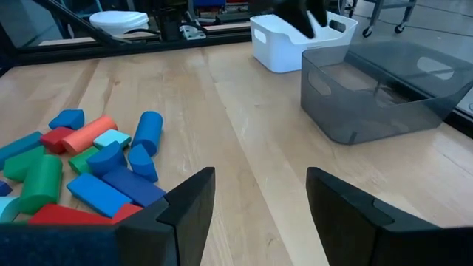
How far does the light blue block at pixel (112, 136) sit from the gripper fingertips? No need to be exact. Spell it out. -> twenty-six centimetres
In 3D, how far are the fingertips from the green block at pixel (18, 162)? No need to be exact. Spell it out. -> thirty centimetres
